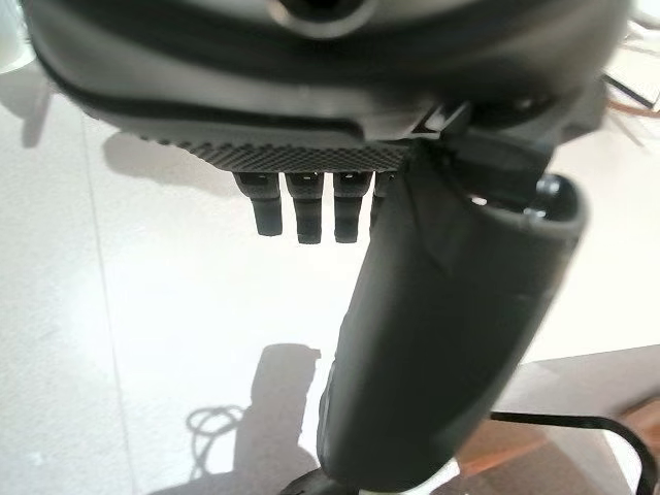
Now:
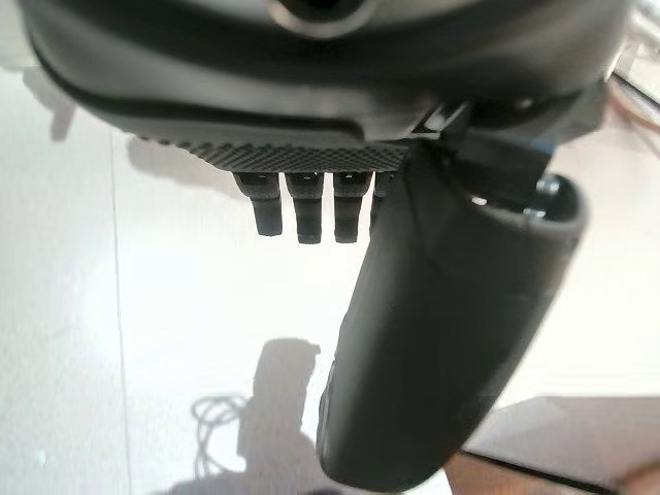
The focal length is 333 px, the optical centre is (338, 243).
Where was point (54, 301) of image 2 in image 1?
[38, 305]
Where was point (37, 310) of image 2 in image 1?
[22, 315]
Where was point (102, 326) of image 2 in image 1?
[91, 325]
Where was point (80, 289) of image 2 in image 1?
[65, 291]
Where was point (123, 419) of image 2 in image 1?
[119, 414]
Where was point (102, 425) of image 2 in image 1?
[98, 422]
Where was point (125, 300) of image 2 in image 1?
[112, 299]
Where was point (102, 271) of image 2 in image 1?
[86, 272]
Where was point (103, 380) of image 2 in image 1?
[96, 378]
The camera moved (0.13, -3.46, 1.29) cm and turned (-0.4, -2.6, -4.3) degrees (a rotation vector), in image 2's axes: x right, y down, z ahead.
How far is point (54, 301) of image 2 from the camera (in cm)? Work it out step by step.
Same point in image 1: (38, 305)
Lens distortion: small
Corrected for the turn = (38, 305) rotated by (0.4, 2.6, 4.3) degrees = (61, 279)
Parallax in y = 279 - 301 = -22 px
Pixels from centre = 279 - 243 = 36 px
Depth = (focal length * move down - pixels from centre * move ahead) / parallax = (333 * (-3.46) - 36 * 1.29) / (-22) = (-1152.18 - 46.44) / (-22) = -1198.62 / (-22) = 54.5 cm
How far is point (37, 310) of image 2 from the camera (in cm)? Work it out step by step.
Same point in image 1: (22, 315)
Lens distortion: small
Corrected for the turn = (22, 315) rotated by (0.4, 2.6, 4.3) degrees = (46, 287)
Parallax in y = 287 - 310 = -23 px
Pixels from centre = 287 - 243 = 44 px
Depth = (focal length * move down - pixels from centre * move ahead) / parallax = (333 * (-3.46) - 44 * 1.29) / (-23) = (-1152.18 - 56.76) / (-23) = -1208.94 / (-23) = 52.6 cm
